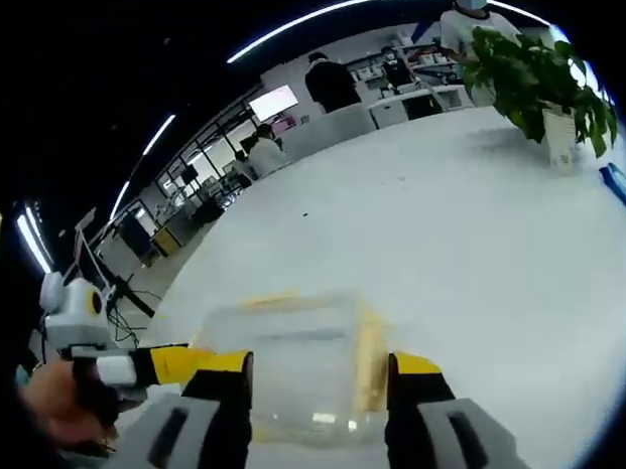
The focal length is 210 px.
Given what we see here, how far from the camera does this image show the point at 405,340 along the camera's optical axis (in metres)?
0.155

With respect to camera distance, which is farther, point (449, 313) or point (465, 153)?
point (465, 153)

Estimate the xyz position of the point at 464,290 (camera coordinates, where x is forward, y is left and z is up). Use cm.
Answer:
(15.9, -14.4, -5.0)

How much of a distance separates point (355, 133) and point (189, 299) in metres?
0.918

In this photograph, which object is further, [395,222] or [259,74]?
[259,74]

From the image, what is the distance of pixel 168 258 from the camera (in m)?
4.230

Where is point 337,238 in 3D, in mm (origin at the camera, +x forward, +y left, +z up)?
(328, -38, -5)

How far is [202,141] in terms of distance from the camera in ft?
16.165

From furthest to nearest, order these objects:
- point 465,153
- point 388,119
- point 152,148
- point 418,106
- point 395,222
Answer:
point 152,148 > point 418,106 > point 388,119 > point 465,153 > point 395,222

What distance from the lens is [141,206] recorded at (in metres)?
4.450

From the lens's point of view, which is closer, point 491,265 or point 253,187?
point 491,265

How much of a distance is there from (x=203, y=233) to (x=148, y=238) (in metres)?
2.240

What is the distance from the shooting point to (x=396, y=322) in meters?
0.174

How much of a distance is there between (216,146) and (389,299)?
615.6cm

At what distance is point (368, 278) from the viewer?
0.234 m

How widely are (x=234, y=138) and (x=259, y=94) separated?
4.597ft

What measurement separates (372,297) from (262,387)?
148 millimetres

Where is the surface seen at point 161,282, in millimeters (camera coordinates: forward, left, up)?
(3215, 2895, -841)

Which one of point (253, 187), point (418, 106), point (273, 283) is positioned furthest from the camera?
point (418, 106)

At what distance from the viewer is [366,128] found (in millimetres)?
869

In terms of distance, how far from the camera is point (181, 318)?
37.3cm

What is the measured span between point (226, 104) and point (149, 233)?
4.048m

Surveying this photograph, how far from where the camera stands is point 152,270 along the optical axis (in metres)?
4.336
